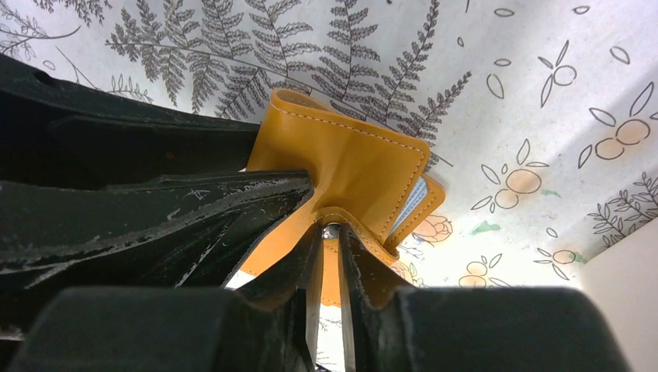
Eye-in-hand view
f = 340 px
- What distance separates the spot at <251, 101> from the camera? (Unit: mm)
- 149 mm
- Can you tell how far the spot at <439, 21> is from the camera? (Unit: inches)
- 4.4 in
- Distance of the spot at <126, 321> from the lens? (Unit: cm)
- 3.2 cm
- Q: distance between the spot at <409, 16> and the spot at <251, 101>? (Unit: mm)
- 74 mm
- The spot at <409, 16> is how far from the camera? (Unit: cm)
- 11.4 cm
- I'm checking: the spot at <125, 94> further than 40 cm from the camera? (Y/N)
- N
